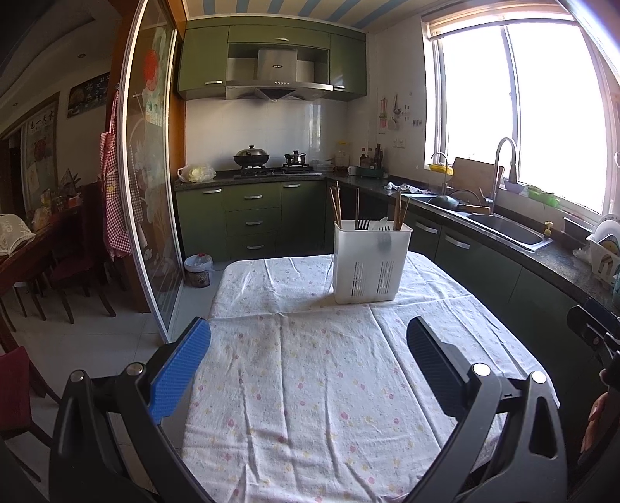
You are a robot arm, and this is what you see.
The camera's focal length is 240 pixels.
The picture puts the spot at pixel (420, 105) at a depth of 1.44 m.
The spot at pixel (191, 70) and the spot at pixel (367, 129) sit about 1.75 m from each other.
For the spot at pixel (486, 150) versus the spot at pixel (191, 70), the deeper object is the spot at pixel (191, 70).
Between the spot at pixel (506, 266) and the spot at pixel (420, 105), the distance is 1.48 m.
